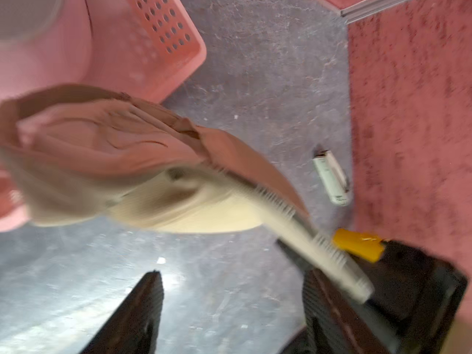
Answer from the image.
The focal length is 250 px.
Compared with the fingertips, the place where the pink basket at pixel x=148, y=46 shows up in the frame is higher.
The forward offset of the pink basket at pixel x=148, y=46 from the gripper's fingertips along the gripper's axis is 11.4 in.
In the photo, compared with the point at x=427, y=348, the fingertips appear higher.
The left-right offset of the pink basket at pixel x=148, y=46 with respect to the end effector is 4.4 in to the left.
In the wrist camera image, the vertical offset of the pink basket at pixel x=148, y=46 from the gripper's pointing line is 1.7 in up.
